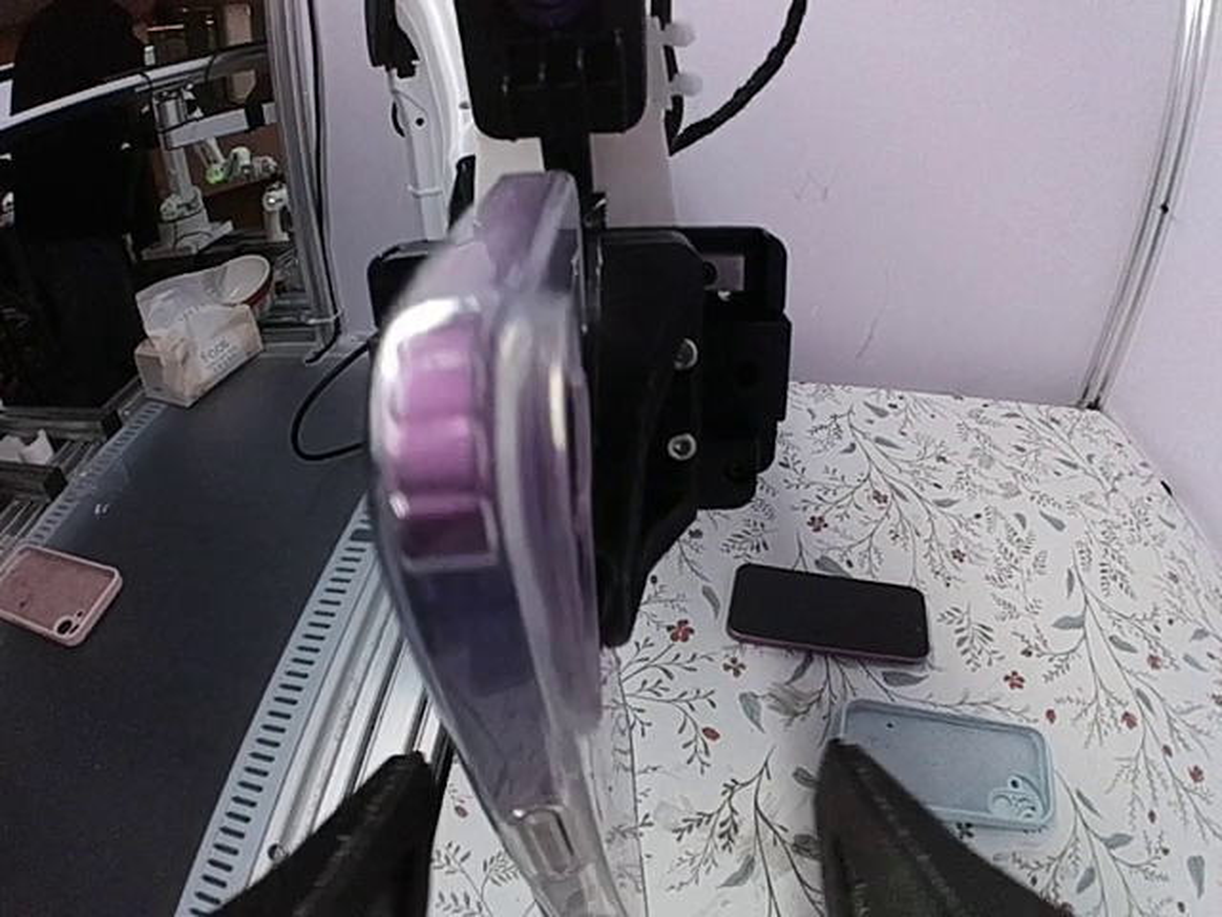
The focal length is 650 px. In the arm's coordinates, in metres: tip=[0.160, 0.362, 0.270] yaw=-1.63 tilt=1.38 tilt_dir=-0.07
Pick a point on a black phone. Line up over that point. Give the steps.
Black phone: at (795, 610)
Going straight down, the gripper lands: below the picture
Error right in the picture ≈ 0.133 m
Error up in the picture ≈ 0.245 m
Picture right, in the arm's axes = (cos(yaw), sin(yaw)) = (cos(-1.63), sin(-1.63)) = (-0.059, -0.998)
Picture up, in the arm's axes = (-sin(yaw), cos(yaw)) = (0.998, -0.059)
Move = error right × picture right + error up × picture up = 0.133 × (-0.059, -0.998) + 0.245 × (0.998, -0.059) = (0.237, -0.147) m
Target = tip + move = (0.160, 0.362) + (0.237, -0.147) = (0.397, 0.215) m
Length of the move = √(0.237² + (-0.147)²) = 0.279 m
Lined up before moving (within 0.02 m)? 0.279 ≥ 0.02, so no
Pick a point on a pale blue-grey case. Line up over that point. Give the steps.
Pale blue-grey case: at (978, 772)
Going straight down, the gripper lands: below the picture
Error right in the picture ≈ 0.232 m
Error up in the picture ≈ 0.103 m
Picture right, in the arm's axes = (cos(yaw), sin(yaw)) = (cos(-1.63), sin(-1.63)) = (-0.059, -0.998)
Picture up, in the arm's axes = (-sin(yaw), cos(yaw)) = (0.998, -0.059)
Move = error right × picture right + error up × picture up = 0.232 × (-0.059, -0.998) + 0.103 × (0.998, -0.059) = (0.089, -0.238) m
Target = tip + move = (0.160, 0.362) + (0.089, -0.238) = (0.249, 0.124) m
Length of the move = √(0.089² + (-0.238)²) = 0.254 m
Lined up before moving (within 0.02 m)? 0.254 ≥ 0.02, so no
